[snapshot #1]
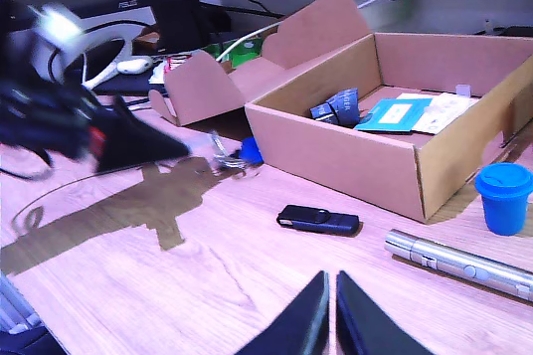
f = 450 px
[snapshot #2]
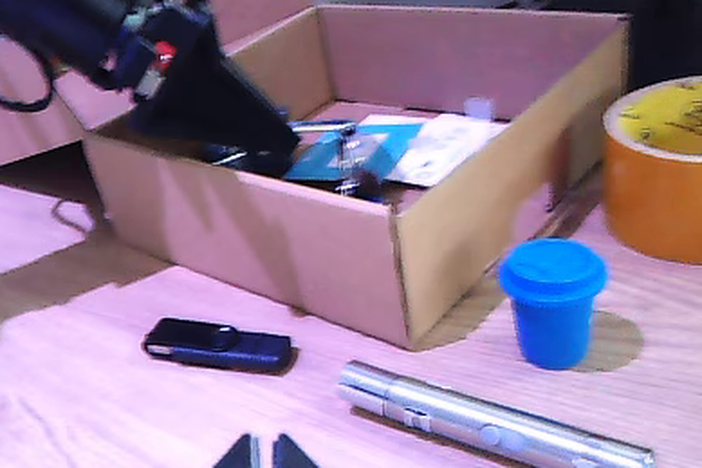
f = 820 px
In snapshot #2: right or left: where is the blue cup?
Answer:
Right
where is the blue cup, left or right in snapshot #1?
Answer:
Right
